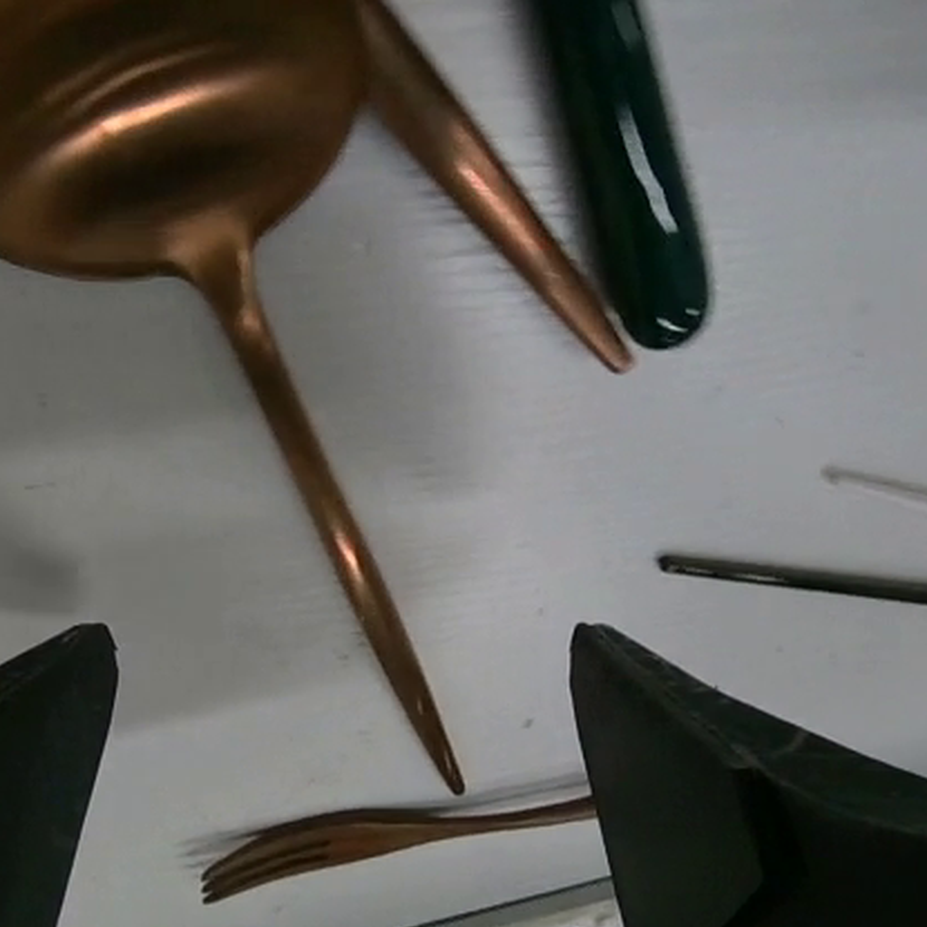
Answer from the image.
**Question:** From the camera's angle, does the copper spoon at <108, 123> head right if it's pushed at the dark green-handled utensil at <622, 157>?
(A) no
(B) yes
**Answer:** B

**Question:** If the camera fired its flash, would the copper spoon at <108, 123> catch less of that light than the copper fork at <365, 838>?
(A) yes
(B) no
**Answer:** B

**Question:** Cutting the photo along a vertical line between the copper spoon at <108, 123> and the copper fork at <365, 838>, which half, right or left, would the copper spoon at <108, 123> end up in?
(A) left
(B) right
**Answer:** A

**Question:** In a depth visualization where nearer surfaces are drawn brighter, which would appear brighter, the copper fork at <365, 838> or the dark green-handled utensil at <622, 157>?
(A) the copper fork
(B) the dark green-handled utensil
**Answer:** B

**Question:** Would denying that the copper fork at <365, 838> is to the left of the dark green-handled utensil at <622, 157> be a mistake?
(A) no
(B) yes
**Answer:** B

